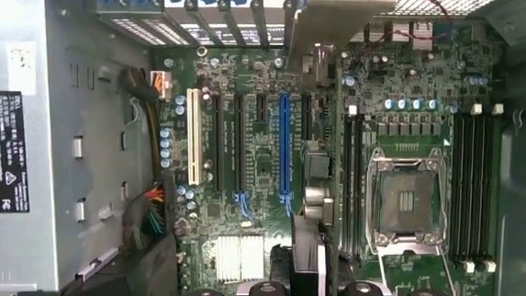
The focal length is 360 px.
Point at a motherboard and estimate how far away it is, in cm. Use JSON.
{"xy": [251, 130], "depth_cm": 33.5}
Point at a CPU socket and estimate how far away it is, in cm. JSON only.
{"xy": [405, 187], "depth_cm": 34.1}
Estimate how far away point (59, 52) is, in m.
0.196
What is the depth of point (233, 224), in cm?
34.0
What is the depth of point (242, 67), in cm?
33.2
